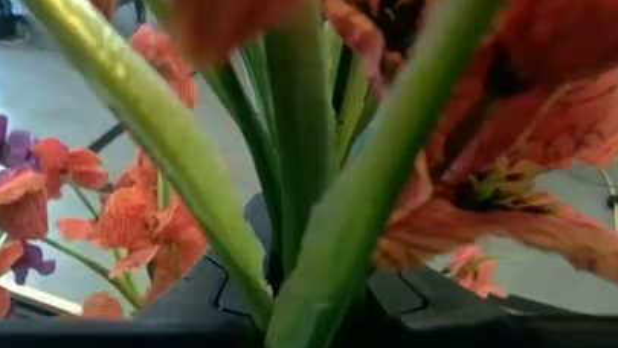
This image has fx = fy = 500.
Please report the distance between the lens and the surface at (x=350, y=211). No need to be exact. Approximately 7 cm.
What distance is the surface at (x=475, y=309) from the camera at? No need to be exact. Somewhere near 6 cm.
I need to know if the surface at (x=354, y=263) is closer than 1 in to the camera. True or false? False
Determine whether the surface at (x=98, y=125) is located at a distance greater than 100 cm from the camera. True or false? True
